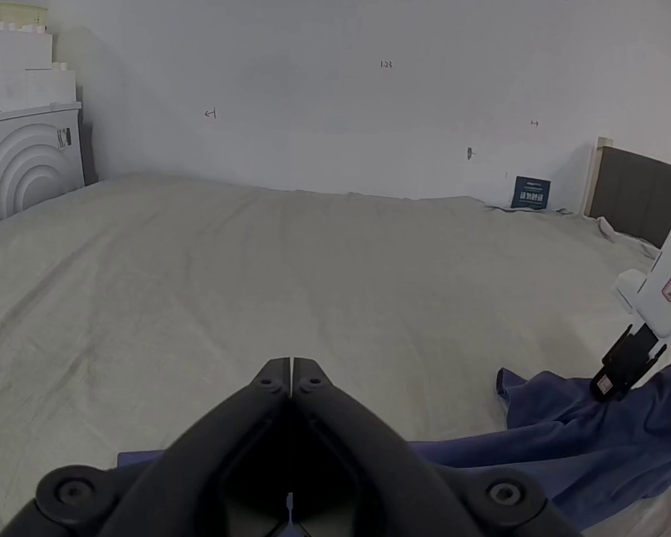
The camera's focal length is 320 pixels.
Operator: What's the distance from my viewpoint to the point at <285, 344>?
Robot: 37.8 centimeters or so.
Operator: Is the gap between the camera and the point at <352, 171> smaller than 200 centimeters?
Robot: yes
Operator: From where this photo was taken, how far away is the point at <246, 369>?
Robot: 33.6 centimeters.
